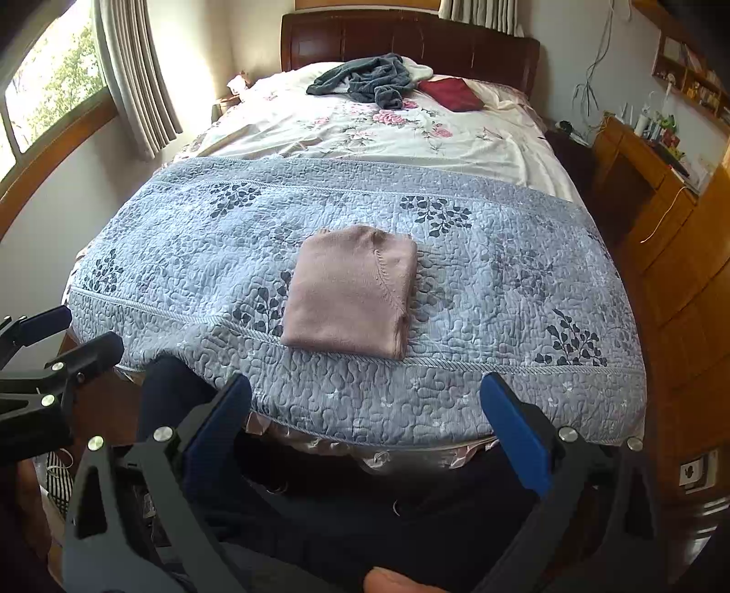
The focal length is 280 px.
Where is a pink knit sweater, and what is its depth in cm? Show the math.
Location: (353, 274)
Endpoints: (291, 282), (408, 296)
Size in the image = √((408 − 291)² + (296 − 282)²) = 118 px
Real size ≈ 21.5 cm
Distance = focal length × real size / size in the image = 280 × 21.5 / 118 = 51.0 cm
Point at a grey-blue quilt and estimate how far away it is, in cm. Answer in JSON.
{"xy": [518, 291], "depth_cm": 54.3}
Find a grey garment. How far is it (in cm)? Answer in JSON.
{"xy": [378, 79], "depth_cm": 113.1}
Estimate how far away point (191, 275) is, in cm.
55.7
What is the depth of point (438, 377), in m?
0.455
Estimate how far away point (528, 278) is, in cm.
55.9
